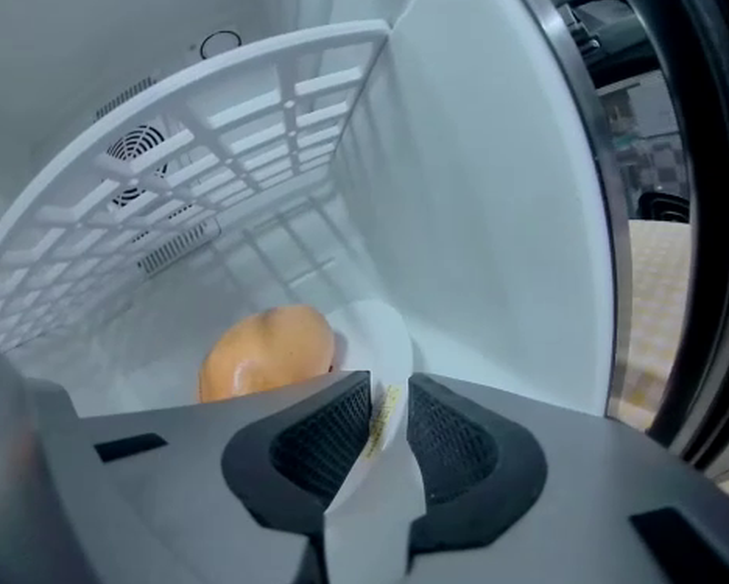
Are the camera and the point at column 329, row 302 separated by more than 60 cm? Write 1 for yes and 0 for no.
0
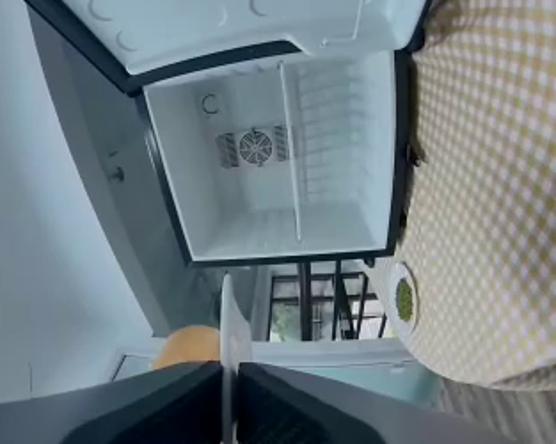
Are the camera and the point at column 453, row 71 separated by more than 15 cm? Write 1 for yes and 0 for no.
1
